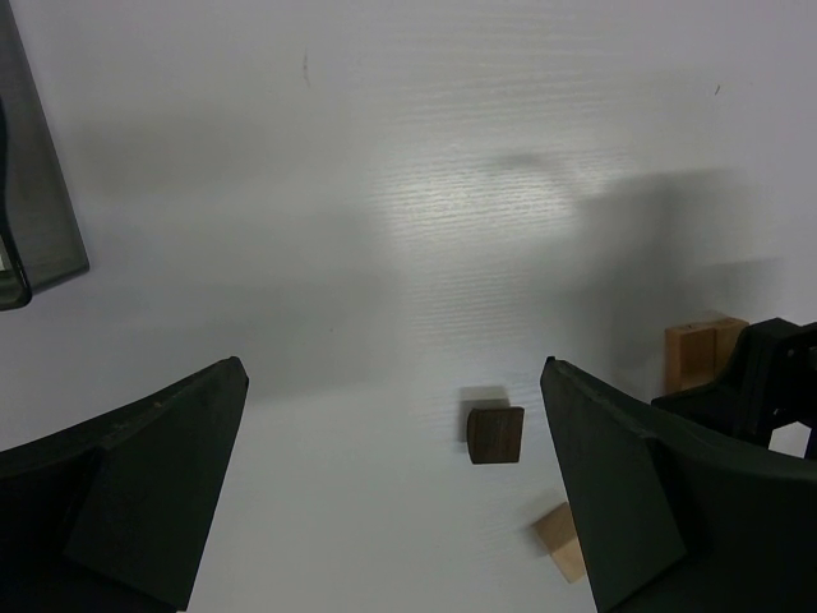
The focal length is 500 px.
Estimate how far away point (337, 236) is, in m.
0.269
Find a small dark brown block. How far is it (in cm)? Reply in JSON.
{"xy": [494, 428], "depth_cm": 29.4}
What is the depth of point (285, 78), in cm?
24.7
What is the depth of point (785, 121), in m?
0.301
